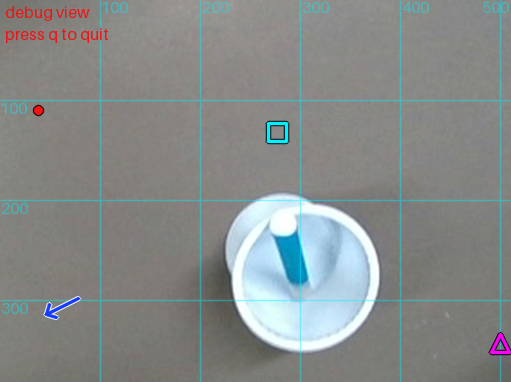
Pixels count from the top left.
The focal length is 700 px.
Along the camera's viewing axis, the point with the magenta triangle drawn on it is 55.8 cm out.
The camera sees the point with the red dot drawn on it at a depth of 48.6 cm.
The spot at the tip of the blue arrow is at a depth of 50.0 cm.
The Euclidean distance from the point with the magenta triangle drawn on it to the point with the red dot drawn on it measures 39.4 cm.
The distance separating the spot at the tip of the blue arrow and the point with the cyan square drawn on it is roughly 21.5 cm.
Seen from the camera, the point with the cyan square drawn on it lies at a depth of 51.5 cm.
